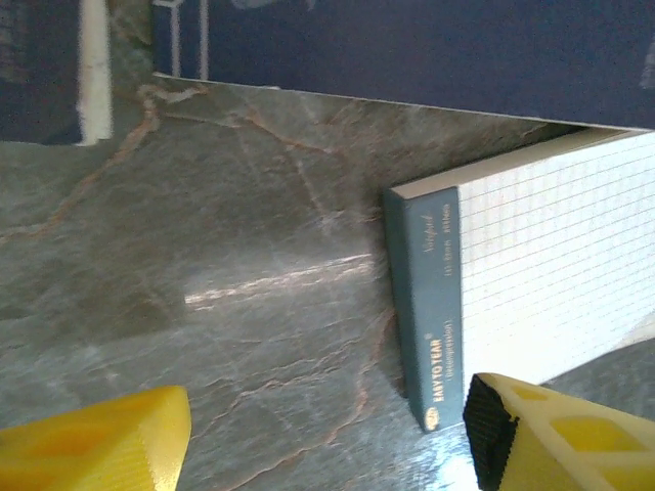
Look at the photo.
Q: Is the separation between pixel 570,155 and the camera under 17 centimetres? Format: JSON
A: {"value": true}
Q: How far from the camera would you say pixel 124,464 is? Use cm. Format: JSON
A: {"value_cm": 6.6}
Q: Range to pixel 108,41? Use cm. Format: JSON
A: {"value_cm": 8.2}
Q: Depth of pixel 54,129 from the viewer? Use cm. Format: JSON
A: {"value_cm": 7.1}
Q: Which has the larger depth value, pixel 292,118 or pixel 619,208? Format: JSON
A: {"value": "pixel 619,208"}
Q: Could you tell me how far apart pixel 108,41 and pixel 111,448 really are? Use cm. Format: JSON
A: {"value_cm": 7.7}
